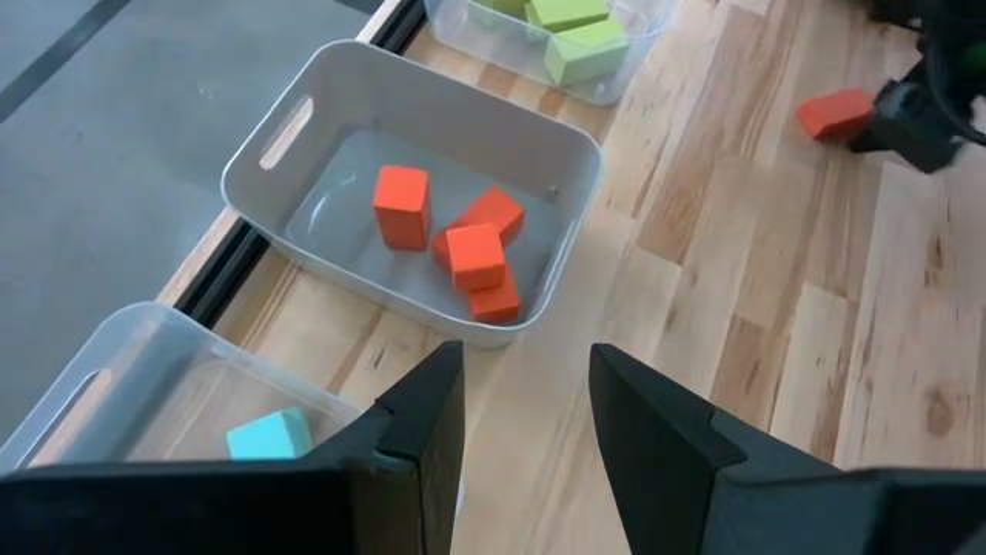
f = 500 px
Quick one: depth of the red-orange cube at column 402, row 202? Its depth is about 29.8 cm.
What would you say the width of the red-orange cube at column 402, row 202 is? 3.3 cm or so.
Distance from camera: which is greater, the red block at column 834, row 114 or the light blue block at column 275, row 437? It's the red block.
